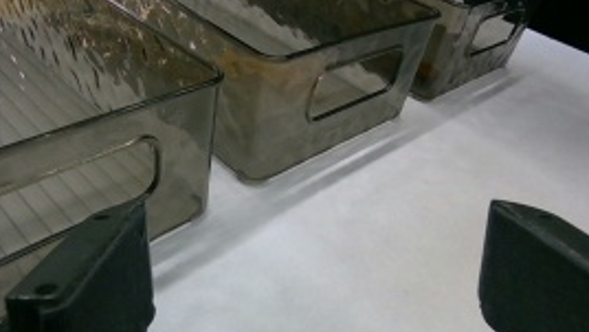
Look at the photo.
Q1. Report the depth value at the spot at (x=18, y=1).
A1. 12.5 inches

Q2. Tell me if the spot at (x=14, y=100) is farther away than the spot at (x=557, y=315).
A2. yes

Q3. please estimate depth for the spot at (x=361, y=91)
A3. 14.4 inches

Q4. What is the Euclidean distance between the spot at (x=361, y=91) and the spot at (x=14, y=100)?
A4. 9.2 inches

Q5. Quick check: how far is the spot at (x=18, y=1) from the spot at (x=561, y=97)?
A5. 17.3 inches

Q6. Where along the depth axis is the spot at (x=449, y=264), counting from the camera?
A6. 9.6 inches

Q7. Which has the larger depth value, the spot at (x=80, y=23) or the spot at (x=561, y=97)?
A7. the spot at (x=561, y=97)

